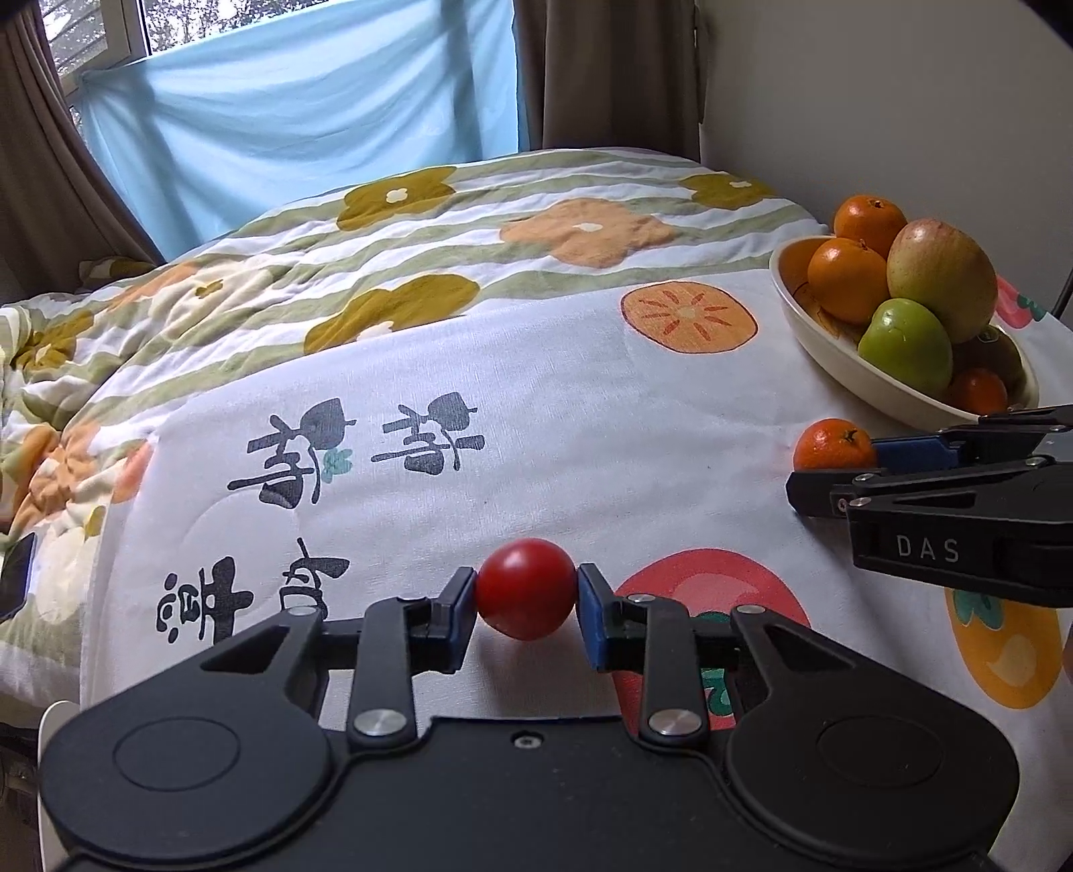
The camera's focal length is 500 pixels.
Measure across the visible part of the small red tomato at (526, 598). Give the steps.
True span ≈ 3.1 cm
Edges: (526, 538), (526, 640)
Apparent span = 640 - 538 = 102 px
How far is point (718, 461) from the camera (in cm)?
21.0
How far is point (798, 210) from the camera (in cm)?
75.5
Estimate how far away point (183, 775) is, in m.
0.042
